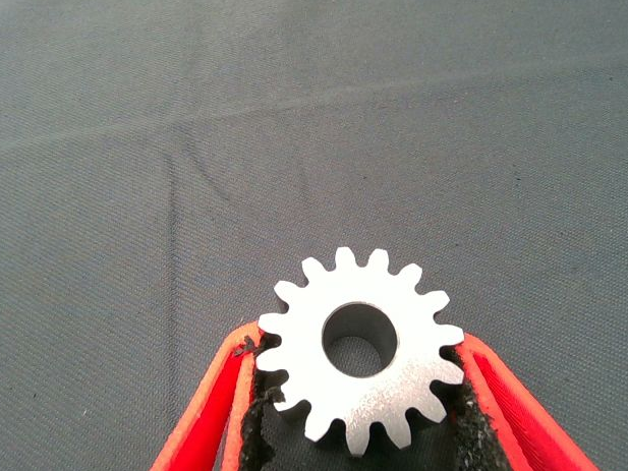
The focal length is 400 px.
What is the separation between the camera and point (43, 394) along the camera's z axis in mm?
103

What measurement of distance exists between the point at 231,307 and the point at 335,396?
49 mm

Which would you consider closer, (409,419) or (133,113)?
(409,419)

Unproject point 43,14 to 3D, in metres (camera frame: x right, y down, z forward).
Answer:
(-0.122, -0.100, 0.181)

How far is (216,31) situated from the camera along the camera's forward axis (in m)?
0.170

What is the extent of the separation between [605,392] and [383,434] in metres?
0.068

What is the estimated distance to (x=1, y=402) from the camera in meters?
0.103

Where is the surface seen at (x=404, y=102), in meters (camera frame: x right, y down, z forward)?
(0.033, -0.049, 0.147)

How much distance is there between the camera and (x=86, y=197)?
0.434ft

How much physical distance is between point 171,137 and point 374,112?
73 mm

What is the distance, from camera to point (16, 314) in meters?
0.114

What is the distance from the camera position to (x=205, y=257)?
0.120 meters

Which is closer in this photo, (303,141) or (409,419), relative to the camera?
(409,419)

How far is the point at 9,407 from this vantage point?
0.102 meters

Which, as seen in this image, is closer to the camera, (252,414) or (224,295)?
(252,414)

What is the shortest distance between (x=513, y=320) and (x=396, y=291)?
46mm

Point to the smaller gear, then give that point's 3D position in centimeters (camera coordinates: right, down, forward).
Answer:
(358,349), at (1.1, 2.9, 9.9)

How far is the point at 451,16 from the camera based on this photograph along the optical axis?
0.170 meters
